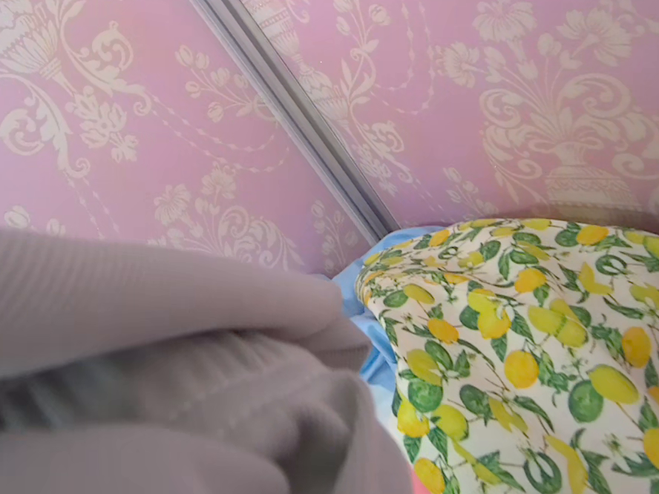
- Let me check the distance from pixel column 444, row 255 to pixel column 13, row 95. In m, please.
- 0.464 m
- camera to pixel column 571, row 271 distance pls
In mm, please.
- 418 mm
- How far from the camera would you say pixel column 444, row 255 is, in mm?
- 478 mm
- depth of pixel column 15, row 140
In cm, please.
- 48.7 cm
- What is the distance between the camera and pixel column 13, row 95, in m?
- 0.479 m
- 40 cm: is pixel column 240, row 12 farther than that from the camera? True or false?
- True
